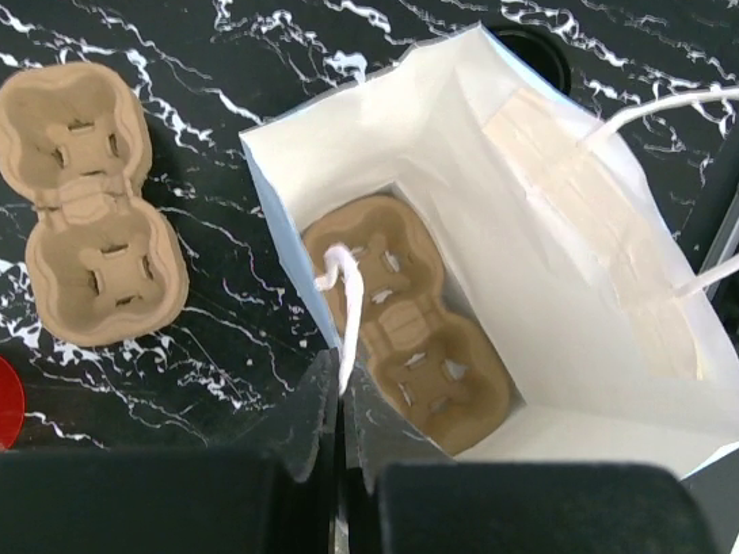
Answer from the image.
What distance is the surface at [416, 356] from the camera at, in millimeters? I'd estimate 452 mm.
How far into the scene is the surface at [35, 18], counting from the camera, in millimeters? Roughly 475 mm.
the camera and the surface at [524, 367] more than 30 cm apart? yep
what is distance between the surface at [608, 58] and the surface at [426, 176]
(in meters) 0.282 m
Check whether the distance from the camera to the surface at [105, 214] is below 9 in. nope
